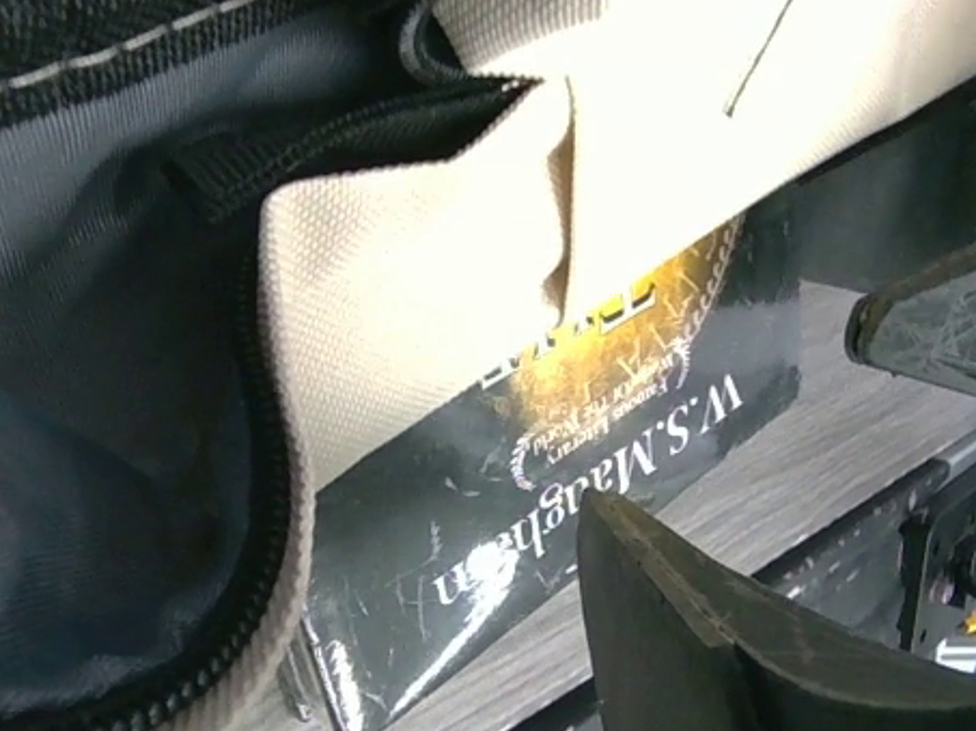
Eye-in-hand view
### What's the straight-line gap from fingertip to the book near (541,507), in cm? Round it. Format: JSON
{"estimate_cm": 4}

